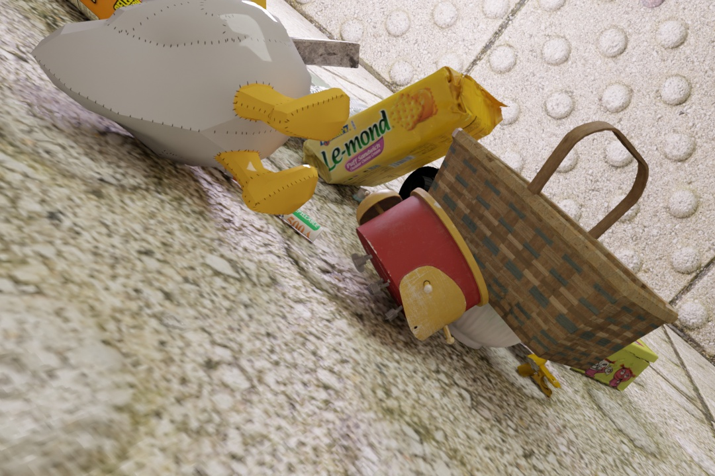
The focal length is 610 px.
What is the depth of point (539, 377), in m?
0.649
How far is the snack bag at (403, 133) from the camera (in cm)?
78.1
